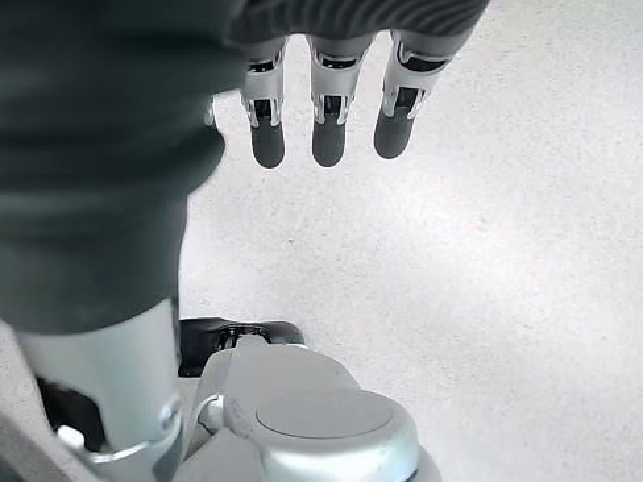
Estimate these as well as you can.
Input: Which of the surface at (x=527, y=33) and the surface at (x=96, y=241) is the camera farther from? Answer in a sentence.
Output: Between the surface at (x=527, y=33) and the surface at (x=96, y=241), the more distant from the lens is the surface at (x=527, y=33).
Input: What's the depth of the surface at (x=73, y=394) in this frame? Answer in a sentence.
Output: In camera coordinates, the surface at (x=73, y=394) has a depth of 6.9 centimetres.
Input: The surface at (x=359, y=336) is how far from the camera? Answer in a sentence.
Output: In this image, the depth of the surface at (x=359, y=336) is roughly 51.9 centimetres.
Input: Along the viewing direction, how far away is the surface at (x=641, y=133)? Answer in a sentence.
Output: Measured from the camera, the surface at (x=641, y=133) is 60.9 centimetres away.
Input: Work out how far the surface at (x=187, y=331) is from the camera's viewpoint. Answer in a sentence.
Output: The z-distance from the camera to the surface at (x=187, y=331) is 46.9 centimetres.
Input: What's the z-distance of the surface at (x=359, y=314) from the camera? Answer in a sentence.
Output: In camera coordinates, the surface at (x=359, y=314) has a depth of 52.5 centimetres.
